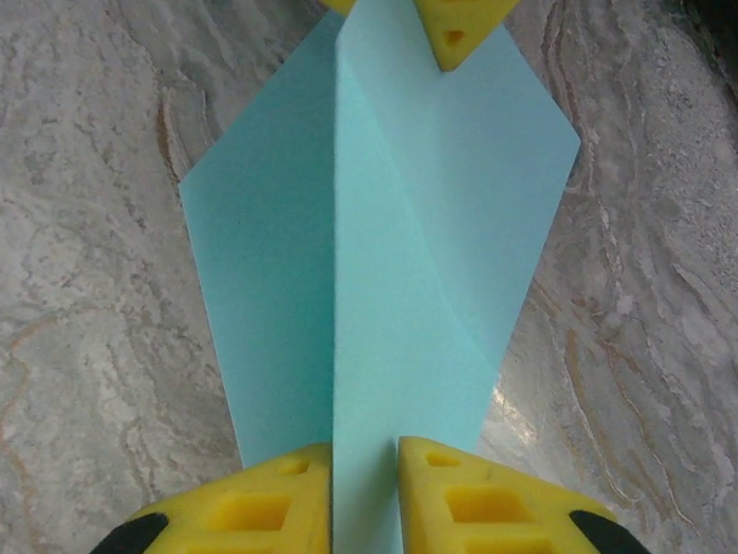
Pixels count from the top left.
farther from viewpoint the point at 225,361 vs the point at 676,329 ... point at 676,329
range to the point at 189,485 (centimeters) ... 9.9
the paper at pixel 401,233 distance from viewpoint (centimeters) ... 11.0
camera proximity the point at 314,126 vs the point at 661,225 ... point at 314,126
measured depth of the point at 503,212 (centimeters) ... 14.4
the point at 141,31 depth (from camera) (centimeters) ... 12.7
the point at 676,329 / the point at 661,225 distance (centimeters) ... 4.0
